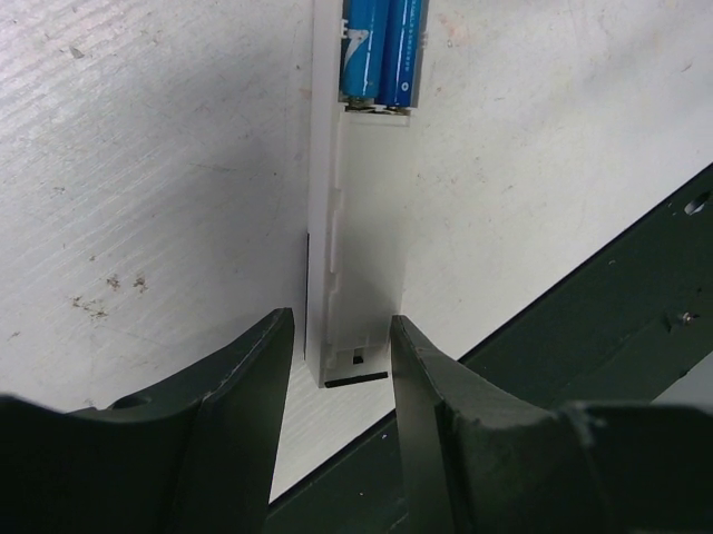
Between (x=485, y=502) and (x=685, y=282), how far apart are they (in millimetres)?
264

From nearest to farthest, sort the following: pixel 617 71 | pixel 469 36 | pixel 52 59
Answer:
pixel 52 59, pixel 469 36, pixel 617 71

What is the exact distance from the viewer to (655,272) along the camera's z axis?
9.20 inches

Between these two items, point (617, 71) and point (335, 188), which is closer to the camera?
point (335, 188)

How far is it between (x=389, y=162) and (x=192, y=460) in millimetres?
98

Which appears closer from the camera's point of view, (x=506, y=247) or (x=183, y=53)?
(x=183, y=53)

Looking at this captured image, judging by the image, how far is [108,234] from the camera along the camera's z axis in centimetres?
12.9

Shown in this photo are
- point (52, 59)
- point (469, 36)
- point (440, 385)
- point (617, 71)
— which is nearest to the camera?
point (440, 385)

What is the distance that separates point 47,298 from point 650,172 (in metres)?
0.250

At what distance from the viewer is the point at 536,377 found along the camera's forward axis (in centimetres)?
22.8

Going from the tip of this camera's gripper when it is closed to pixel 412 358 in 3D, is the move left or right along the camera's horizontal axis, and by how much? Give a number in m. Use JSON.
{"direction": "right", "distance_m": 0.018}

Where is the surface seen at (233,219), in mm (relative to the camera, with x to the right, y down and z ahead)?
(-39, -17, 141)

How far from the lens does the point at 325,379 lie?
0.152 meters

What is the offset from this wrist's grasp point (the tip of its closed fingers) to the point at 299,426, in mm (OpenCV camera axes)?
(-18, 48, 34)

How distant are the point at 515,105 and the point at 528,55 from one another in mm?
18

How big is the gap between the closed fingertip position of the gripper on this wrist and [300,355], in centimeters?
3.0

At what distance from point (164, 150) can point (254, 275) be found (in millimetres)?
49

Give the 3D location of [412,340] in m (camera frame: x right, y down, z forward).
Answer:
(0.015, 0.018, 0.113)

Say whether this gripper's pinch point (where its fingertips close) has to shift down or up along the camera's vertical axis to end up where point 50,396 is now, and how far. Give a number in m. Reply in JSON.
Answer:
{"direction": "down", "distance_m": 0.023}

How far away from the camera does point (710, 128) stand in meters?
0.208

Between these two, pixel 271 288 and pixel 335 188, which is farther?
pixel 271 288

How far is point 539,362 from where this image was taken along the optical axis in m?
0.225

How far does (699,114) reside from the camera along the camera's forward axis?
202 mm

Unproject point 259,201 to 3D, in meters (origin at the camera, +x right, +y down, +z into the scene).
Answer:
(-0.031, -0.023, 0.142)

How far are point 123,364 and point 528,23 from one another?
183 mm

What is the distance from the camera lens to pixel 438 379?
0.287 ft

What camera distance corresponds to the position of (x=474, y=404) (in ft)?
0.243
